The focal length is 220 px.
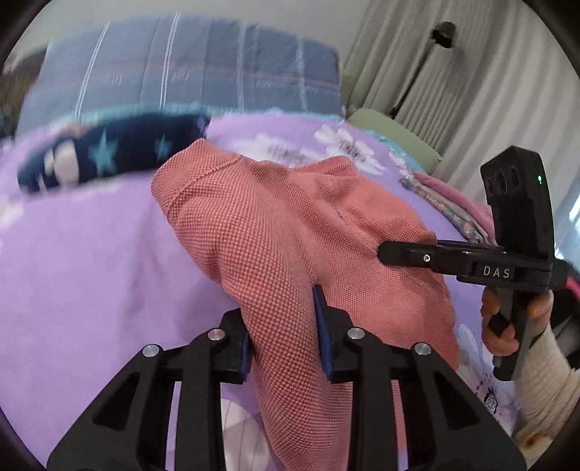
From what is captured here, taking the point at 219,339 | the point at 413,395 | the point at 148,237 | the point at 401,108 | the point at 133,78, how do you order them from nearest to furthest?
the point at 413,395 < the point at 219,339 < the point at 148,237 < the point at 133,78 < the point at 401,108

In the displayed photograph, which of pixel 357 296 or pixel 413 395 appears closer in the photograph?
pixel 413 395

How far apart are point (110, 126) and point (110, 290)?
0.233 metres

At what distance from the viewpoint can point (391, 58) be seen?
91.0cm

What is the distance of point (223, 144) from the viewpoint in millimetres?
363

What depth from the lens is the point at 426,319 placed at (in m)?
0.142

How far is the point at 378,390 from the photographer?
48mm

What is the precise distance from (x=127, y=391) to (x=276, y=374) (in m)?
0.055

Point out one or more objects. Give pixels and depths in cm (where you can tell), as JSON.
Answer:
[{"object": "salmon-pink waffle-knit garment", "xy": [276, 232], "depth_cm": 8.9}, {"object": "purple bedspread", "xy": [91, 261]}]

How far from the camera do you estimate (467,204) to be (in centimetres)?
35.7

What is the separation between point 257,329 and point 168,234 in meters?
0.145

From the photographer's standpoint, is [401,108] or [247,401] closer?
[247,401]

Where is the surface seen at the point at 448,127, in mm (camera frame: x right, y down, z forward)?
(814, -546, 809)

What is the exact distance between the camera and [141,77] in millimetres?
485

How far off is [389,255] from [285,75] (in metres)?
1.006

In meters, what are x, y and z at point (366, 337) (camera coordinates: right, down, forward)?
(0.029, 0.037, 0.072)

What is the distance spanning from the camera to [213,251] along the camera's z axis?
0.083 meters

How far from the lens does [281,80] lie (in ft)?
2.691
